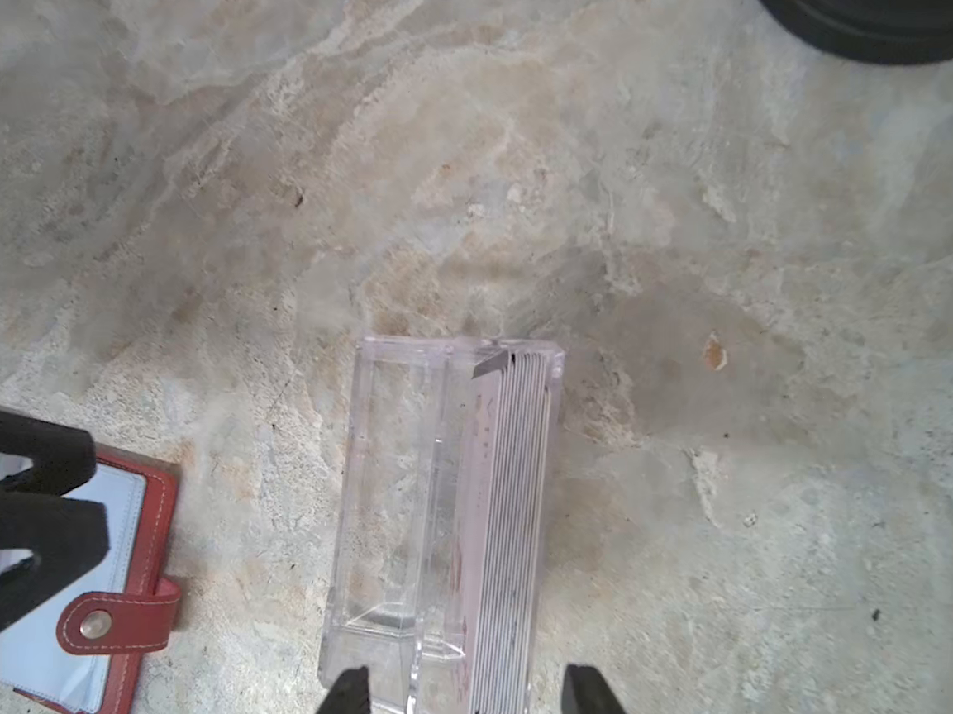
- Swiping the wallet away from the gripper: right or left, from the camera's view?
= left
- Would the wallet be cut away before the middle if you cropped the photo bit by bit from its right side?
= no
